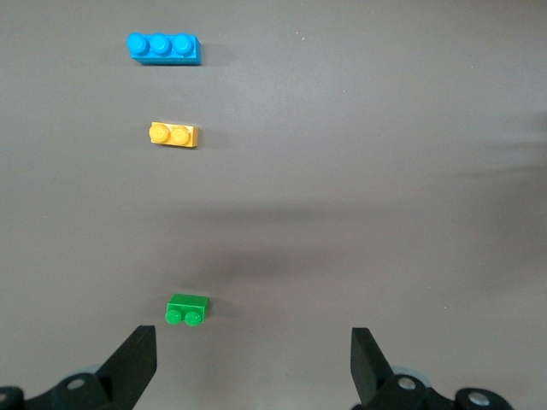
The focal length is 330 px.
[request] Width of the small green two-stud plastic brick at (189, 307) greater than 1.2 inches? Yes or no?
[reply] Yes
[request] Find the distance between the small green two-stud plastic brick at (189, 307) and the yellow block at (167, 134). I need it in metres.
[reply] Roughly 0.28 metres
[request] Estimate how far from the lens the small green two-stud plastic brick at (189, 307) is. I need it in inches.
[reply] Roughly 22 inches
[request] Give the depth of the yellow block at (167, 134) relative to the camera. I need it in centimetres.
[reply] Roughly 49 centimetres
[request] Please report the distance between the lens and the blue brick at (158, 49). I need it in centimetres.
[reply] Roughly 46 centimetres
